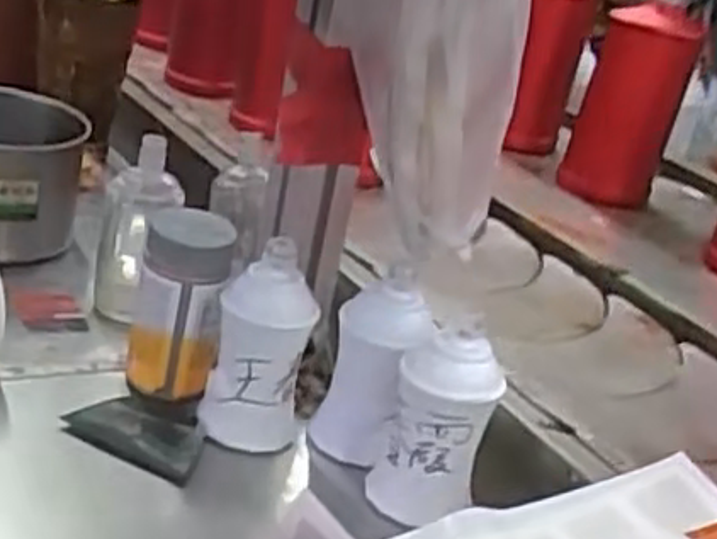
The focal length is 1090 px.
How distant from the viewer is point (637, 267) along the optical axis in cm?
90.4

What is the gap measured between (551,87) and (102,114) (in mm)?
474

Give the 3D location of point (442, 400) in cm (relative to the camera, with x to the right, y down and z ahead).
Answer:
(4.3, 6.8, 57.0)

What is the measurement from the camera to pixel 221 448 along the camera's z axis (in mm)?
624

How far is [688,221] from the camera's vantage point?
44.54 inches

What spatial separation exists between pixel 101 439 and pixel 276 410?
0.335ft

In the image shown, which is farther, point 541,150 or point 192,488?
point 541,150

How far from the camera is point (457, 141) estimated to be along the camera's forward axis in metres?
0.555

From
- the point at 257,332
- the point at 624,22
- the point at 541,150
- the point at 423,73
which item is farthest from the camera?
the point at 541,150

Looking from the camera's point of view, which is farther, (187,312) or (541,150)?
(541,150)

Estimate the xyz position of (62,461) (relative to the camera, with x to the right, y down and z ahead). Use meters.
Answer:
(-0.164, 0.106, 0.581)

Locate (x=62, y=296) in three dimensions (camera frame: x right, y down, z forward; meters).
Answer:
(-0.207, 0.018, 0.747)

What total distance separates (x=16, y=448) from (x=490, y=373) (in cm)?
26.3

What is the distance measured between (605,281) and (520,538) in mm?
434

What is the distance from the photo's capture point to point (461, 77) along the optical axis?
547 mm

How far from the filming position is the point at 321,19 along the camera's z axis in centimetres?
66.6

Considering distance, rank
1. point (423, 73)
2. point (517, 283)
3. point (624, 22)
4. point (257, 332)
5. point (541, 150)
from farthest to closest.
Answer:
point (541, 150) → point (624, 22) → point (517, 283) → point (257, 332) → point (423, 73)

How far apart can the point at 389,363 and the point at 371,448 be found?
0.203 ft

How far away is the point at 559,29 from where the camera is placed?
1186mm

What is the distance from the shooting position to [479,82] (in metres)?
0.546

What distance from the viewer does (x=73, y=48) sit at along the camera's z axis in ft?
3.175

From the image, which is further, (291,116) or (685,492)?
(291,116)

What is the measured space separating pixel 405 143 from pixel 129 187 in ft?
0.780
